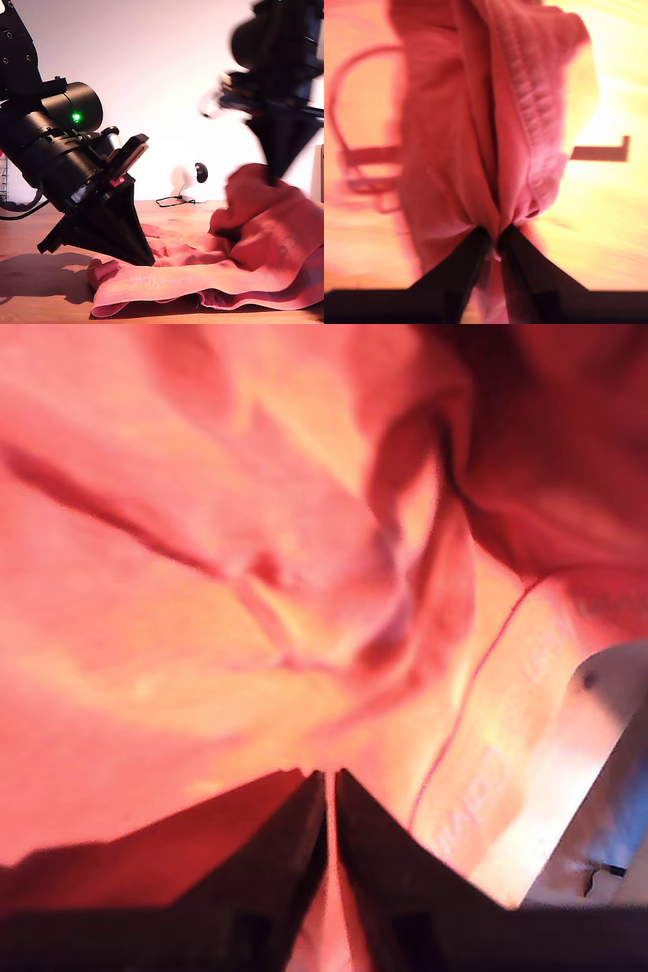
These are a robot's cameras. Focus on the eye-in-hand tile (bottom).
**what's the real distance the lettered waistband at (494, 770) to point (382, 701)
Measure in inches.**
2.5

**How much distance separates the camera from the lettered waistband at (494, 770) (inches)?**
8.0

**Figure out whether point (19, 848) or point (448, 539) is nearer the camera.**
point (19, 848)

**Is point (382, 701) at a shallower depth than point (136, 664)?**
no

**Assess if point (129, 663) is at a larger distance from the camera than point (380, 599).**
no

